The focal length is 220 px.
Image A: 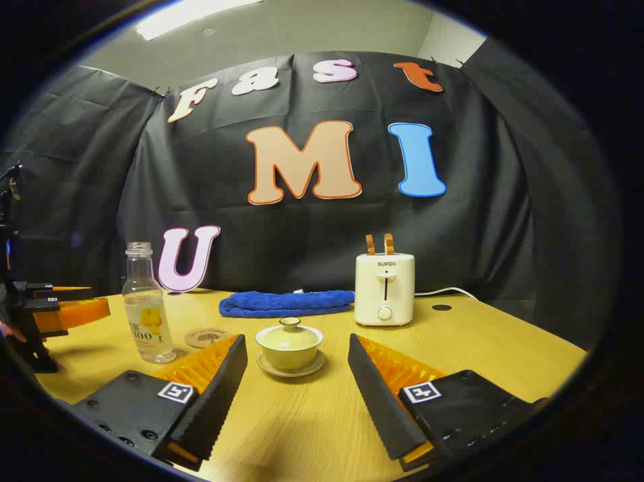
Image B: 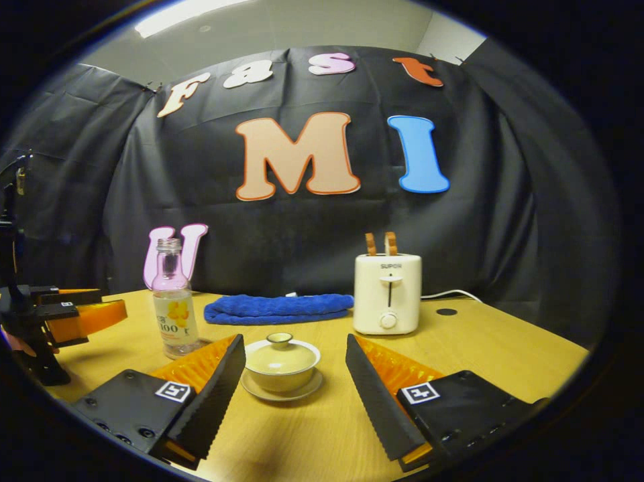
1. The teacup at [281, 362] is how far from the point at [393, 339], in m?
0.253
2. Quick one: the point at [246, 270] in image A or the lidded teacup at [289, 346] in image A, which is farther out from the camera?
point at [246, 270] in image A
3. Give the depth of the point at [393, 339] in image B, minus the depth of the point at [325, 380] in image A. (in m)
0.128
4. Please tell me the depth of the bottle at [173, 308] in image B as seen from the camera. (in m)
0.238
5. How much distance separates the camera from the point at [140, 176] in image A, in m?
0.809
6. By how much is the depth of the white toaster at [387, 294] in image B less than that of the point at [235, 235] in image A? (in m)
0.389
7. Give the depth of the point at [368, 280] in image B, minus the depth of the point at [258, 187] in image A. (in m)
-0.337
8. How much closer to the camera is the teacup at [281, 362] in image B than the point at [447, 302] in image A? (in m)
0.361
